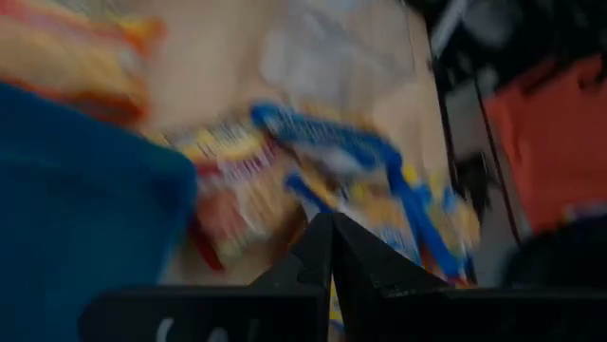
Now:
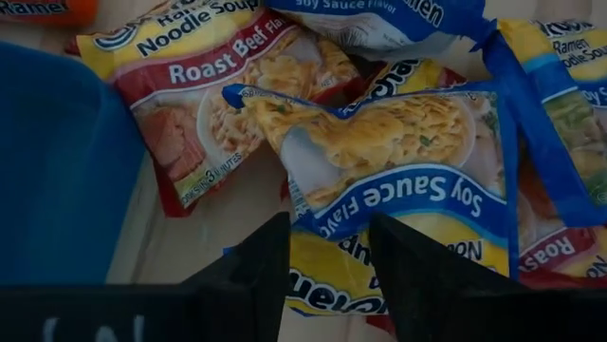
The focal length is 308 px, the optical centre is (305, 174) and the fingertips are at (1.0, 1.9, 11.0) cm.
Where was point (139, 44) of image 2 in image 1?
[202, 147]
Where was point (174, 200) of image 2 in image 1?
[215, 261]
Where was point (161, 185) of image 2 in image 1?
[206, 250]
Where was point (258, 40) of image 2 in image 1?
[271, 155]
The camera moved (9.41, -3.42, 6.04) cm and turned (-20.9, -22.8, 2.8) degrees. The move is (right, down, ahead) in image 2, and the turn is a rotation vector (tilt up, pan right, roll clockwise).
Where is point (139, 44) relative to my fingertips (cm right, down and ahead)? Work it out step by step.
Match in image 1: (202, 147)
Lens distortion: small
Without the rotation = (202, 147) rotated by (20.9, 22.8, -2.8) degrees = (322, 30)
Disparity in x = 322 − 139 = 183 px
Pixels from centre = 322 − 305 = 17 px
Depth = (focal length × move right − pixels from centre × move ahead) / disparity = (308 × 9.41 − 17 × 6.04) / 183 = (2898.28 − 102.68) / 183 = 2795.6 / 183 = 15.3 cm
Right of the camera = (x − centre x) × depth / focal length = (139 − 305) × 15.3 / 308 = -8.2 cm
Down from the camera = (y − centre y) × depth / focal length = (44 − 174) × 15.3 / 308 = -6.5 cm
From the fingertips = (right, down, depth) − fingertips = (-8.2, -6.5, 15.3) − (1.0, 1.9, 11.0) = (-9.2, -8.4, 4.3) cm
Would closing now pinch that exact spot? no
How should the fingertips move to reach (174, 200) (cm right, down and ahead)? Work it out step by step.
Match in image 1: (215, 261)
Lens distortion: small
Without the rotation = (215, 261) rotated by (20.9, 22.8, -2.8) degrees = (344, 145)
Disparity in x = 344 − 174 = 170 px
Pixels from centre = 344 − 305 = 39 px
Depth = (focal length × move right − pixels from centre × move ahead) / disparity = (308 × 9.41 − 39 × 6.04) / 170 = (2898.28 − 235.56) / 170 = 2662.72 / 170 = 15.7 cm
Right of the camera = (x − centre x) × depth / focal length = (174 − 305) × 15.7 / 308 = -6.7 cm
Down from the camera = (y − centre y) × depth / focal length = (200 − 174) × 15.7 / 308 = 1.3 cm
From the fingertips = (right, down, depth) − fingertips = (-6.7, 1.3, 15.7) − (1.0, 1.9, 11.0) = (-7.7, -0.6, 4.7) cm
Would closing now pinch that exact spot? no
